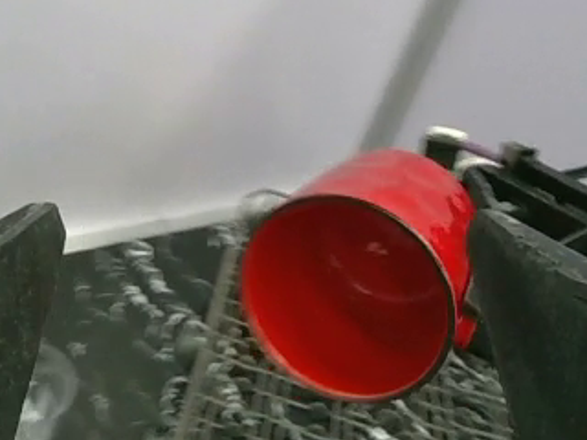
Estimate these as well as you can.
> The red mug @ column 354, row 274 is how far from the camera? In inches, please. Round it.
14
> Should the TCP slide left or right to align with the red mug @ column 354, row 274?
right
